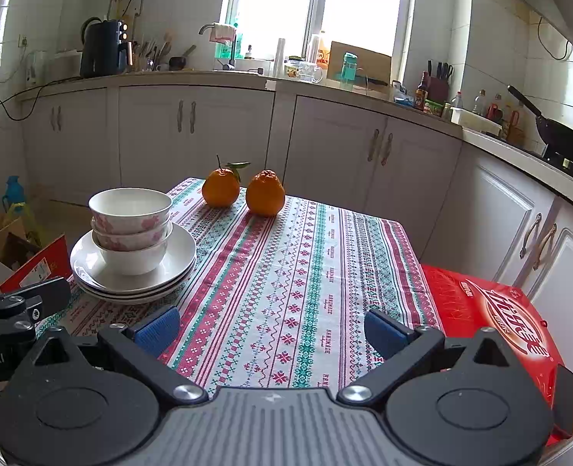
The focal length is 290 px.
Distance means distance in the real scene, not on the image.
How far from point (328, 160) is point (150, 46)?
1.26 meters

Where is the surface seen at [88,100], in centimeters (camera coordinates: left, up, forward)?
(97.4, 67.5, 106.3)

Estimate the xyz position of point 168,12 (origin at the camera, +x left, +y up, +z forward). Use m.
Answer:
(0.676, 1.324, 1.228)

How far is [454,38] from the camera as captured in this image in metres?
1.15

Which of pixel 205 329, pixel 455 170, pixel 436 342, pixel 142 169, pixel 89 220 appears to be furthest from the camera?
pixel 89 220

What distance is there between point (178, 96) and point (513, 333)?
4.455ft

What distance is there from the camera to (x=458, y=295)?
47.5 centimetres

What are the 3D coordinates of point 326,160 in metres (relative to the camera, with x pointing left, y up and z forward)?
(-0.169, 0.305, 1.177)

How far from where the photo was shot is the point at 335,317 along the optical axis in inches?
14.67

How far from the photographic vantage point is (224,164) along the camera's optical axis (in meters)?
1.22

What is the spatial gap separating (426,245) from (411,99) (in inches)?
31.10

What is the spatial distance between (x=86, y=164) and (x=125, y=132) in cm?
33.6

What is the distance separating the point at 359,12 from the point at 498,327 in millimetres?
1716

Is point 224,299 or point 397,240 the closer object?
point 224,299

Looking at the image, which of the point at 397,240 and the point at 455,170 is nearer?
the point at 397,240

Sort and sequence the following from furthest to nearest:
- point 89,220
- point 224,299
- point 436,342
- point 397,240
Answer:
point 89,220
point 397,240
point 224,299
point 436,342

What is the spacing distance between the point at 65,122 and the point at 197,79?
0.82 m

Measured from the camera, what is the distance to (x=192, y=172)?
4.075ft

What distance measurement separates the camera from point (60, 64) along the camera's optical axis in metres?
1.01

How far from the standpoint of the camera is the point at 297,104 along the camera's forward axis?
1070mm

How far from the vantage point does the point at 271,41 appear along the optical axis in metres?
1.41

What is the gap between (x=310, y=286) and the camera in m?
0.42

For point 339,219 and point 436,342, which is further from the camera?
point 339,219
